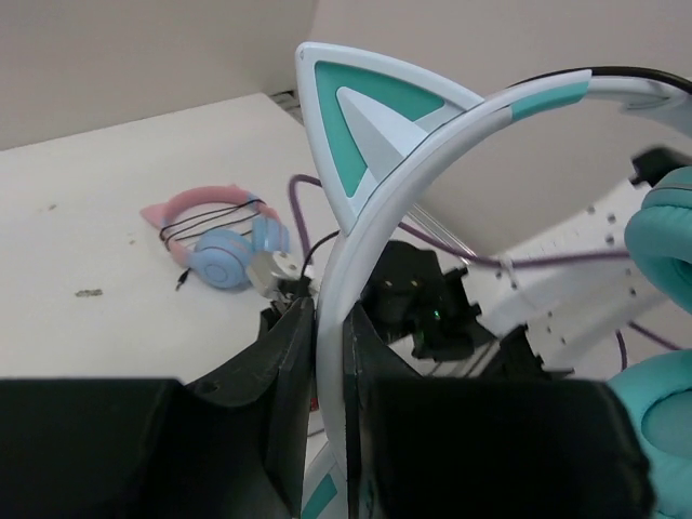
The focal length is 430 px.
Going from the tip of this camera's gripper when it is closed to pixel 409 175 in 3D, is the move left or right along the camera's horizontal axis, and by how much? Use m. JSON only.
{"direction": "right", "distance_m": 0.024}

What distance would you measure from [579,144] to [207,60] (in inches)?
27.14

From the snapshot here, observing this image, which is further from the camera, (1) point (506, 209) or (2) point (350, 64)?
(1) point (506, 209)

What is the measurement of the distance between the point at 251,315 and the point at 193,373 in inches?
4.53

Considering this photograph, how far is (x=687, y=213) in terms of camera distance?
0.464 ft

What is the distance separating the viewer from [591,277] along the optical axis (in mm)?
368

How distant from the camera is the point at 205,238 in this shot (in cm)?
58.4

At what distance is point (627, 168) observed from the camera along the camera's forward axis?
0.654 meters

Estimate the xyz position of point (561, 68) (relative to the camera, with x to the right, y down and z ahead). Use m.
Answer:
(0.337, -0.305, 0.658)

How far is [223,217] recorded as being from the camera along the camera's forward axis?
0.700 meters

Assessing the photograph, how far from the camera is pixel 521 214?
80.5cm

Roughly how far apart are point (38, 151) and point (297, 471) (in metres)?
0.780

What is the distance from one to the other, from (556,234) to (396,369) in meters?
0.343

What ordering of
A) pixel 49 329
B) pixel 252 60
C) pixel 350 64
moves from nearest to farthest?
pixel 350 64 → pixel 49 329 → pixel 252 60

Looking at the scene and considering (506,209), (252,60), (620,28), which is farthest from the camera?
(252,60)

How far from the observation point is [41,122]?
26.37 inches

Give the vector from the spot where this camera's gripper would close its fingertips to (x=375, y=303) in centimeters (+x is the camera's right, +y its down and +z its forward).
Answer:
(3.2, 1.8, 21.7)

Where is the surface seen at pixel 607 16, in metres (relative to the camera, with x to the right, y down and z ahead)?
(0.368, -0.348, 0.593)

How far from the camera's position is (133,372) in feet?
1.675

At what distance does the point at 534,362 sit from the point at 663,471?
381 mm

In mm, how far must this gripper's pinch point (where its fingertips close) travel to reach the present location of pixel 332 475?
65

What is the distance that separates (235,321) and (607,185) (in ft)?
2.041

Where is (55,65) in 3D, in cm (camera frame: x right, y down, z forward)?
(-43.3, -29.5, 62.6)

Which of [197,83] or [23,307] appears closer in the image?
[23,307]

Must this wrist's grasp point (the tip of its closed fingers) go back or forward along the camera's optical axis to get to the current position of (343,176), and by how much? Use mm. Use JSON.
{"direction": "back", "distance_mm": 29}

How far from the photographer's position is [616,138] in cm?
64.8
